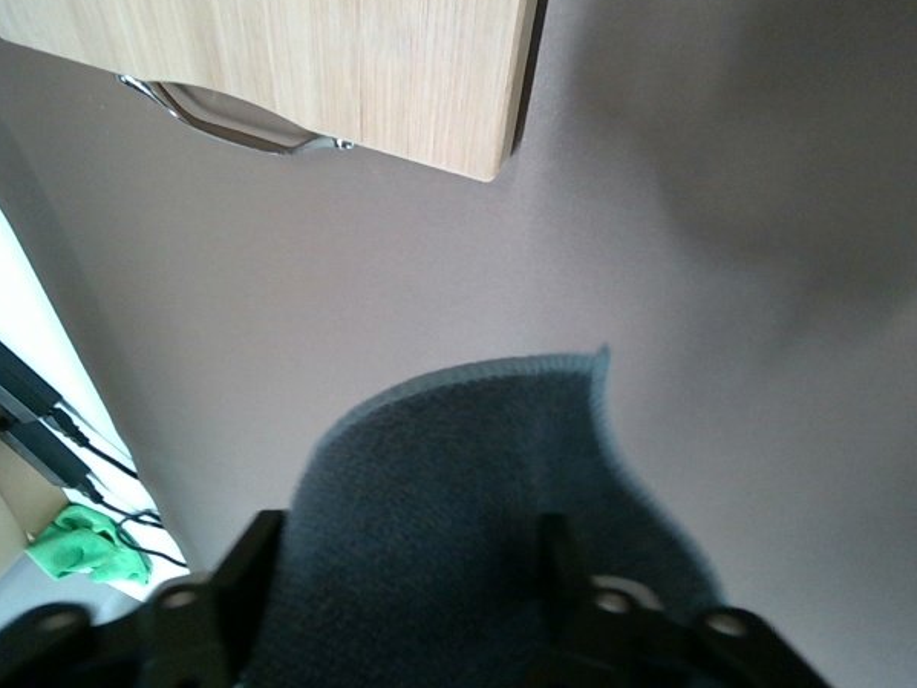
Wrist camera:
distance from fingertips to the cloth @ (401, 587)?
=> 0.038 metres.
